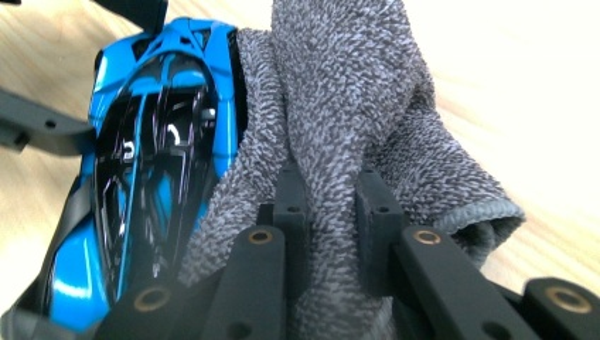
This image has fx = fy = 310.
> Is the spot at pixel 27,257 more in the foreground than the spot at pixel 415,57?
nope
> Is the spot at pixel 20,143 more in the foreground than the grey cloth at pixel 347,106?
nope
> Is the spot at pixel 337,214 more in the foreground than the spot at pixel 538,43?
yep
